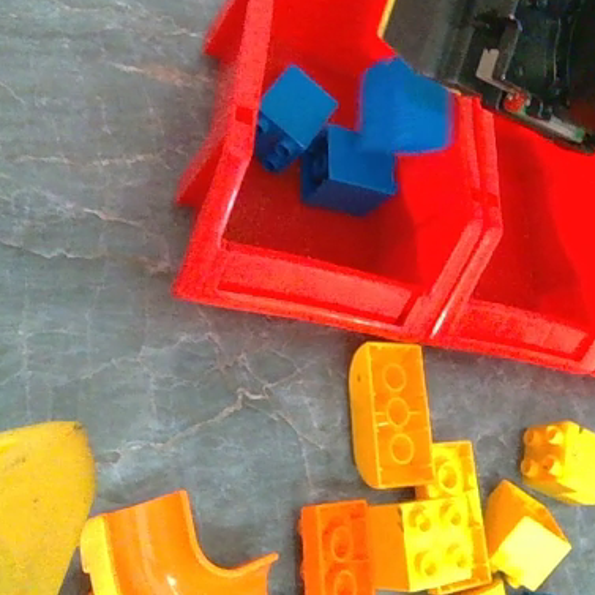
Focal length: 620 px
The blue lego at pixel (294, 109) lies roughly 23cm from the fingertips.
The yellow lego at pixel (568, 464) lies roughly 26cm from the fingertips.
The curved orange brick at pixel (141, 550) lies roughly 16cm from the fingertips.
